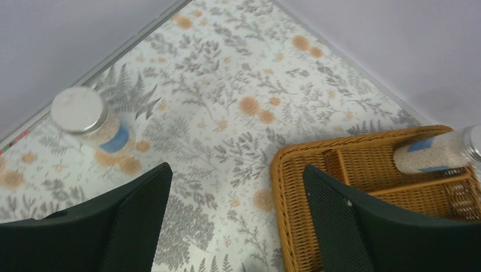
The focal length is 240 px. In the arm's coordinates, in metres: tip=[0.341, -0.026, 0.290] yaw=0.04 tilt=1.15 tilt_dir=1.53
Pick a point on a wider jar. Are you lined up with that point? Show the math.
Wider jar: pixel (82, 116)
Where the gripper would land, going straight down: (208, 193)
Offset right in the picture ≈ -0.155 m
Offset up in the picture ≈ 0.076 m
Picture right, in the arm's axes = (cos(yaw), sin(yaw)) = (cos(0.04), sin(0.04)) = (0.999, 0.040)
Picture up, in the arm's axes = (-sin(yaw), cos(yaw)) = (-0.040, 0.999)
Move = offset right * picture right + offset up * picture up = -0.155 * (0.999, 0.040) + 0.076 * (-0.040, 0.999) = (-0.158, 0.070) m
Target = tip + move = (0.341, -0.026) + (-0.158, 0.070) = (0.183, 0.044) m
Distance to move = sqrt((-0.158)^2 + 0.070^2) = 0.173 m
Lined up (within 0.02 m)? 0.173 >= 0.02, so no
